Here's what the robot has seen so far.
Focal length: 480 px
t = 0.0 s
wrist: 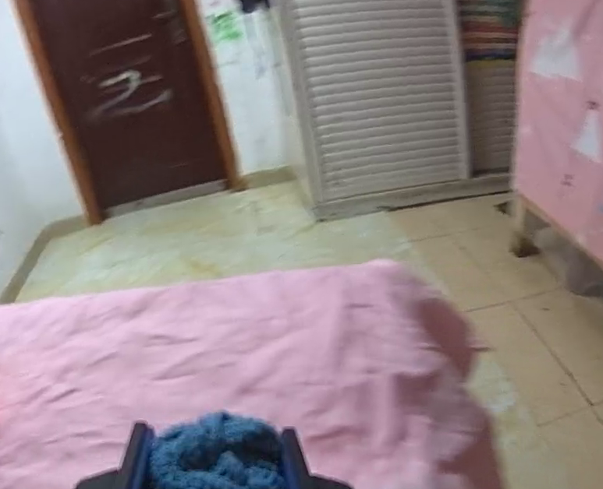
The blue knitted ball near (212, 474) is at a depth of 0.1 m.
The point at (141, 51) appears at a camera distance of 2.3 m.
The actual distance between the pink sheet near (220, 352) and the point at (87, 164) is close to 2.5 m.
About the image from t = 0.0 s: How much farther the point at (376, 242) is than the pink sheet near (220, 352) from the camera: 1.7 m.
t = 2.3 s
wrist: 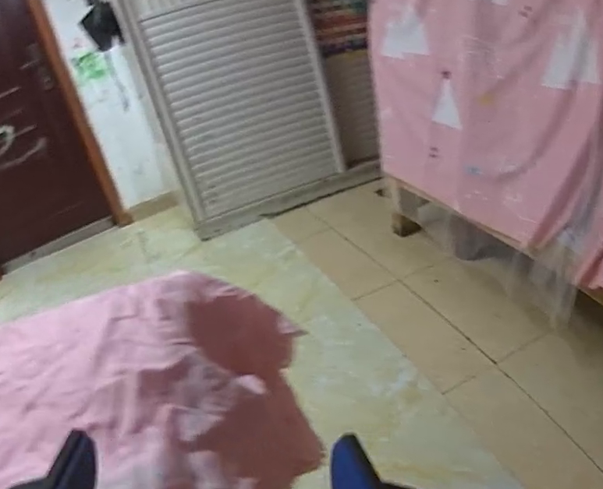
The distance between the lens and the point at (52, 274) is 2.3 m.
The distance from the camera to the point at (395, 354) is 1.3 m.
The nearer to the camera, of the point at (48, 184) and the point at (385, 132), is the point at (385, 132).
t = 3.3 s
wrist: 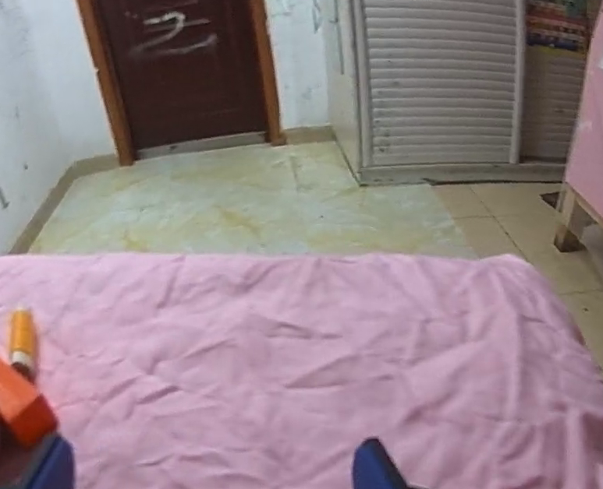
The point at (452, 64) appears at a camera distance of 1.8 m.
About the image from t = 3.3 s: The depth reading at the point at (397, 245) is 1.7 m.
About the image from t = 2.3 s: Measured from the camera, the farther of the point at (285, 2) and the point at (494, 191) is the point at (285, 2).
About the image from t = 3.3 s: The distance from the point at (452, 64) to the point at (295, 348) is 1.9 m.
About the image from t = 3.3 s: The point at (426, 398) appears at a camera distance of 0.2 m.
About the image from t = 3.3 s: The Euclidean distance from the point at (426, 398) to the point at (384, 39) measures 1.8 m.
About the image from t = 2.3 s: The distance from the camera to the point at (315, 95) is 2.1 m.
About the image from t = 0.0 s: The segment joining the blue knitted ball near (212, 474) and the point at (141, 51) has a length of 2.6 m.
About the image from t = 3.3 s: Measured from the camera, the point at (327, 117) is 2.6 m away.
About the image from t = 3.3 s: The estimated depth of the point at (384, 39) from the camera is 1.8 m.
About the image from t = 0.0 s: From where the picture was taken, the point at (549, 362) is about 1.3 m away.
